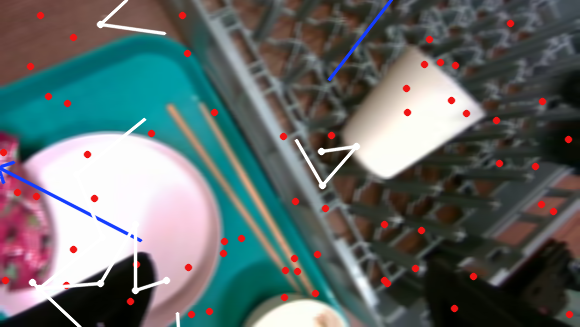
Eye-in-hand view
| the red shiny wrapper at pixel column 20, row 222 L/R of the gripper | Left |
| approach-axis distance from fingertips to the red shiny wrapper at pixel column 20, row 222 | 11.1 centimeters |
